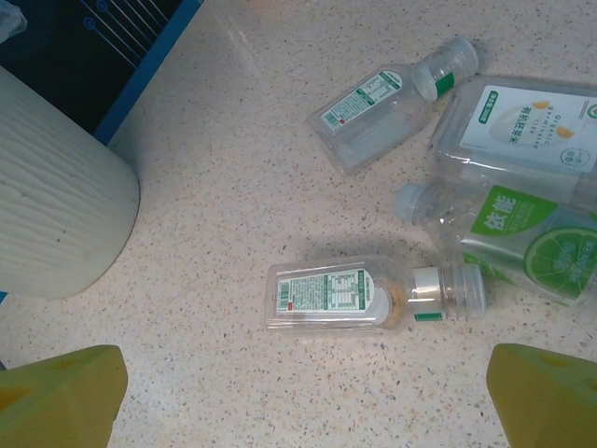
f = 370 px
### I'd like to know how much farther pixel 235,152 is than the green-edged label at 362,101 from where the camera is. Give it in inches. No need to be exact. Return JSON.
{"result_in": 5}

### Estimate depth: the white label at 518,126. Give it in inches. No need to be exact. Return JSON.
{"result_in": 11}

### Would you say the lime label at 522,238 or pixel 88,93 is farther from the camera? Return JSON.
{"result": "pixel 88,93"}

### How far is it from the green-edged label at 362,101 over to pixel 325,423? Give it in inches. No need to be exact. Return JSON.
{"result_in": 11}

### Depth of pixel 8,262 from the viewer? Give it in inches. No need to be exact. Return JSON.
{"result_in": 15}

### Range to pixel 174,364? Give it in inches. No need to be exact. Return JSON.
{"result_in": 15}

